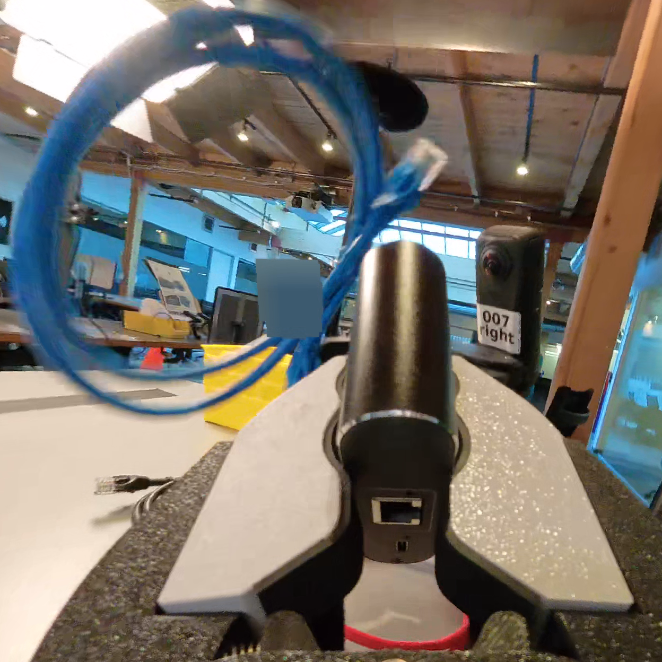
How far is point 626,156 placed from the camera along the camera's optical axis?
157.3cm

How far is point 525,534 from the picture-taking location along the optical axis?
6.3 cm

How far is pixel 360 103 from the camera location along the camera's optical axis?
158 millimetres

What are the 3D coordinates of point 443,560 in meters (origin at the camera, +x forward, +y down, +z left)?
(0.067, 0.040, -0.020)

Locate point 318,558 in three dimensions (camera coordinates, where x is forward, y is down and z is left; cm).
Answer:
(6.5, 3.7, 0.2)

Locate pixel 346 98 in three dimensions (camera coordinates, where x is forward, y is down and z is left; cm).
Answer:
(15.7, -7.4, -0.8)

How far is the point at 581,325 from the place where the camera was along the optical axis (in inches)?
62.10

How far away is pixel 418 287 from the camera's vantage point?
99mm

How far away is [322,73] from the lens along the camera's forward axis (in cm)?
15.5

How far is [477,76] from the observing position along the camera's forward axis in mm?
3963

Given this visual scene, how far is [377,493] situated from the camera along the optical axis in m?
0.087

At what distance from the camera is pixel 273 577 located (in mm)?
62
